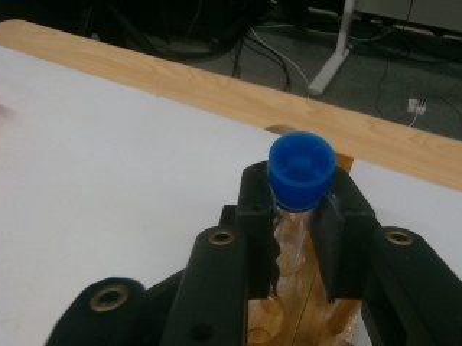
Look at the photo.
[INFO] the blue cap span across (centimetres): 1.6
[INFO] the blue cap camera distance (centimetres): 8.4
